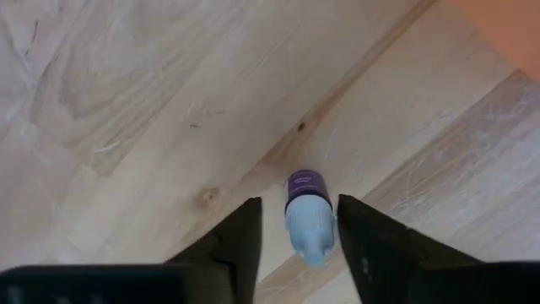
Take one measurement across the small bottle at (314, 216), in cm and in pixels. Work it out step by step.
Physical span: about 1.7 cm
Opposite edges: (286, 222), (332, 213)
Span in pixels = sqrt((332 - 286)^2 + (222 - 213)^2) = 47 px
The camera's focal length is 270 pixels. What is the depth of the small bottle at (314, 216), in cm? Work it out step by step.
Distance = focal length * physical span / span in pixels = 270 * 1.7 / 47 = 9.8 cm
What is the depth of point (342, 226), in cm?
9.7
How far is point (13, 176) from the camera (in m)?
0.134
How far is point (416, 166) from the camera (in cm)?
12.4
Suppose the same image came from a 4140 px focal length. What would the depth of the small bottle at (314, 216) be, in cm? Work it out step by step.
Distance = focal length * physical span / span in pixels = 4140 * 1.7 / 47 = 149.7 cm
